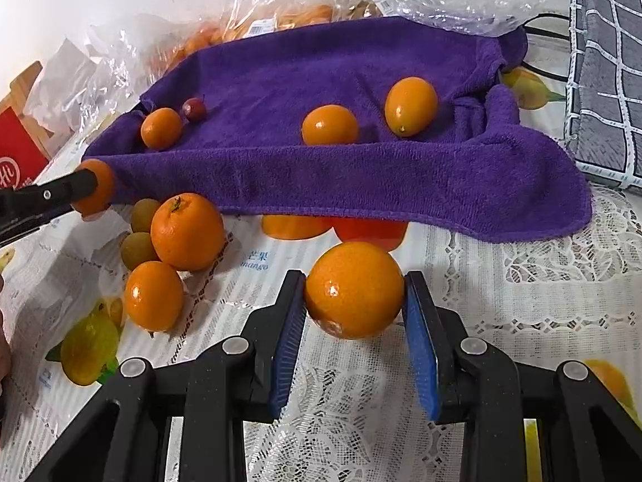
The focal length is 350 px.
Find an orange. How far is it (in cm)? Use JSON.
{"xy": [355, 285], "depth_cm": 10.5}
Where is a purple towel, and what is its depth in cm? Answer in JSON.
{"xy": [486, 176], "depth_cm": 14.1}
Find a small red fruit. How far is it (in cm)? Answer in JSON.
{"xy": [193, 108], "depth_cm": 28.4}
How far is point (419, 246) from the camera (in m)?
0.161
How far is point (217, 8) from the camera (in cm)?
49.8
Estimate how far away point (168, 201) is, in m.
0.167
